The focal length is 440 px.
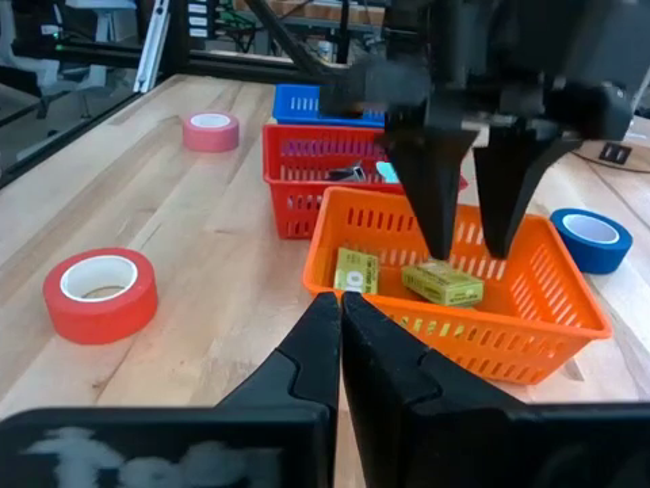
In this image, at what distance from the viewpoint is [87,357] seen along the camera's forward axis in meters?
0.239

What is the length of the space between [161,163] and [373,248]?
24.5 centimetres

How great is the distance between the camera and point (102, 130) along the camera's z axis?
49.0 centimetres

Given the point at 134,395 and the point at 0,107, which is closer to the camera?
the point at 134,395

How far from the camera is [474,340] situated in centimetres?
23.1

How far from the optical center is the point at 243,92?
649 millimetres

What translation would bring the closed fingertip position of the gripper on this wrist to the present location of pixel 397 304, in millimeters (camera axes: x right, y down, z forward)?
(30, 11, 110)

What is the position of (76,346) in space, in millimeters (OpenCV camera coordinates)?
(-141, 58, 244)

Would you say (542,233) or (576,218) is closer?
(542,233)

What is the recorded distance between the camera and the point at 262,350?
0.258 m

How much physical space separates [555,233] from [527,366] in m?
0.089

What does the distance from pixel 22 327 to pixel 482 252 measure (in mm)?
299

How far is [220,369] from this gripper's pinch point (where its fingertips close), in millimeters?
157

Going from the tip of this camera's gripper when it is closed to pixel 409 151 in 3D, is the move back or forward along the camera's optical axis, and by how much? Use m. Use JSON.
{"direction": "forward", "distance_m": 0.128}

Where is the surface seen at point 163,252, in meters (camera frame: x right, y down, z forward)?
(-0.120, 0.006, 0.321)

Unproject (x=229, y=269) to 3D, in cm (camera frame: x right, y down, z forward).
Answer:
(-6.9, 1.8, 31.5)

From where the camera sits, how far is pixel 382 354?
73mm

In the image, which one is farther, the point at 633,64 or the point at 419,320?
the point at 419,320

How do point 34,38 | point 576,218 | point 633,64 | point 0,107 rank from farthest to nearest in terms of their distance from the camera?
point 0,107 > point 34,38 > point 576,218 > point 633,64

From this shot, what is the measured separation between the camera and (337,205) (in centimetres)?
30.6

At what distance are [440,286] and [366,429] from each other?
0.204 m

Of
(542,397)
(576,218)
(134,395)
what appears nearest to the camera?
(134,395)

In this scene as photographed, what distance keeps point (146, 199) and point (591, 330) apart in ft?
1.105

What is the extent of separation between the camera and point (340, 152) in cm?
41.5

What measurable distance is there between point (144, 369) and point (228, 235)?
0.446 feet

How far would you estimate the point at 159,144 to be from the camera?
47.4cm

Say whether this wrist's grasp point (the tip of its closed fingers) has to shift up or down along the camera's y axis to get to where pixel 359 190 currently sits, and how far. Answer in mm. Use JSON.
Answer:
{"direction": "up", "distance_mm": 55}
